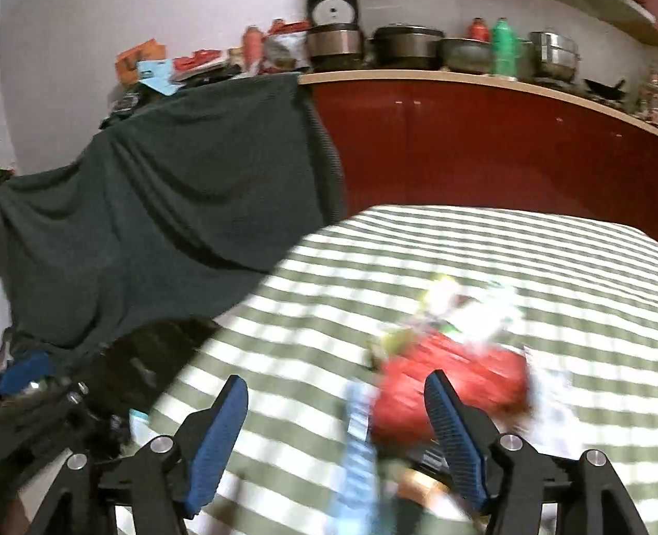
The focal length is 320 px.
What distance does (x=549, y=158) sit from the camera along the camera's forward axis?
1.102 metres

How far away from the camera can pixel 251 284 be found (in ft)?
4.261

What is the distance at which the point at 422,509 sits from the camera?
0.106m

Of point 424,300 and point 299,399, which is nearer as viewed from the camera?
point 299,399

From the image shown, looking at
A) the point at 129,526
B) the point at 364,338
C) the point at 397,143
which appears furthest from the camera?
the point at 397,143

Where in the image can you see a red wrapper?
(455,382)

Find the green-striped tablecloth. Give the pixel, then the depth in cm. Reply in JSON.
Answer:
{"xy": [590, 289], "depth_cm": 24.0}

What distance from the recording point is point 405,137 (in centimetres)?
115.0

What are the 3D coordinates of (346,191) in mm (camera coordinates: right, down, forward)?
(73, -314, 1296)

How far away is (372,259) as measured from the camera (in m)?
0.308

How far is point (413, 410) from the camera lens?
13.4 centimetres

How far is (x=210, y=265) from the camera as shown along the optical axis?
4.565ft

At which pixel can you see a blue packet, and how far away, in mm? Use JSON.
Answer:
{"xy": [357, 476], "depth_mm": 130}

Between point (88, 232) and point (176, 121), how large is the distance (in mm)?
643

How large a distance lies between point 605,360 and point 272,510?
259 millimetres

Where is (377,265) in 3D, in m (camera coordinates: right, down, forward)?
(0.045, -0.002, 0.296)

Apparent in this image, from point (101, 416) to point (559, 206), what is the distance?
1.724 metres

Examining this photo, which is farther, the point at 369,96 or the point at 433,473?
the point at 369,96

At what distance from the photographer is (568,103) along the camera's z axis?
3.130 ft

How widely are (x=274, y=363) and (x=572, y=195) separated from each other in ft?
5.214
